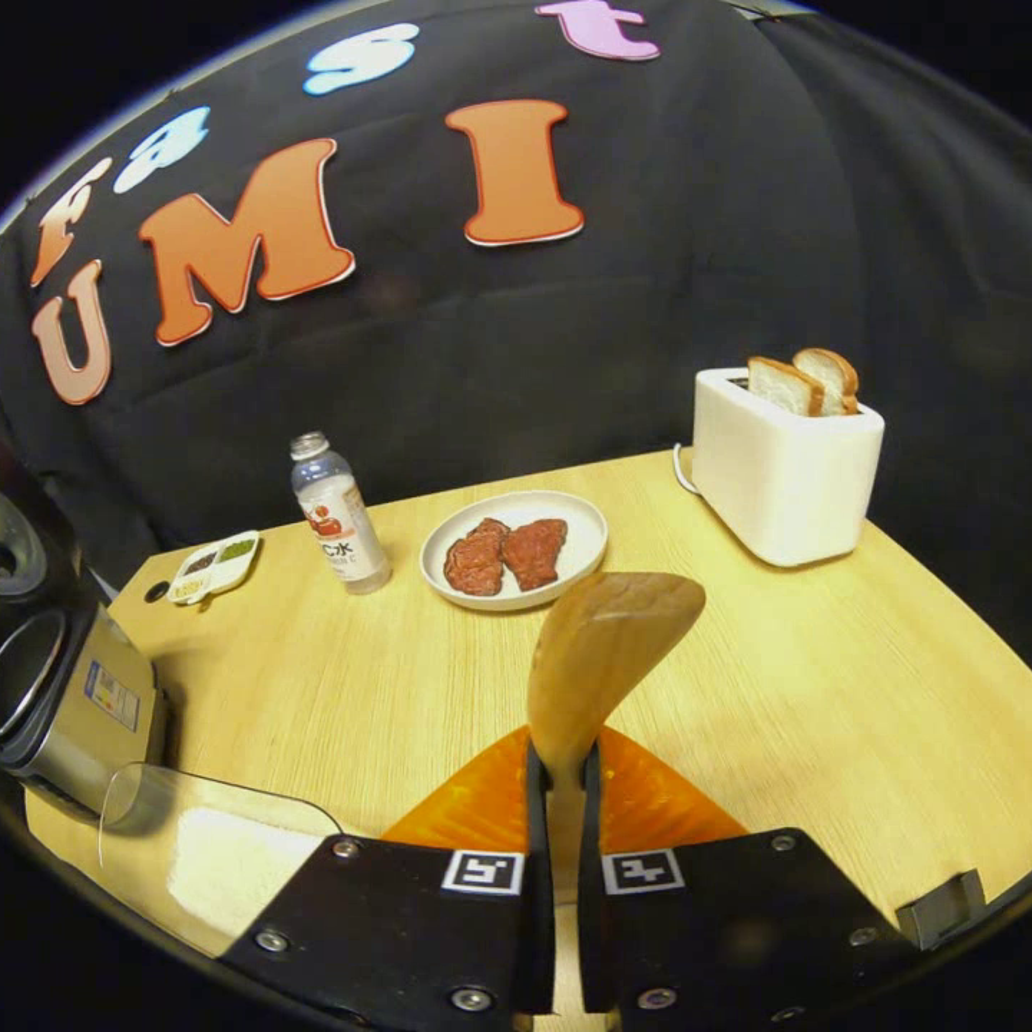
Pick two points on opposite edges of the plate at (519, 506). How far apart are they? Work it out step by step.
Actual span: about 19.3 cm
Edge pixels: (422, 550), (602, 550)
Span in the image = 602 - 422 = 180 px
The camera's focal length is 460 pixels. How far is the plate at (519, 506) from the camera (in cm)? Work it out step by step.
Distance = focal length * actual span / span in the image = 460 * 19.3 / 180 = 49.3 cm
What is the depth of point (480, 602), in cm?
39.9
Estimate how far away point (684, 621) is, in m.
0.094
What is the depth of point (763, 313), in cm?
56.8
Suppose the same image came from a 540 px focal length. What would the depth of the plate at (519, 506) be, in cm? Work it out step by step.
Distance = focal length * actual span / span in the image = 540 * 19.3 / 180 = 57.9 cm
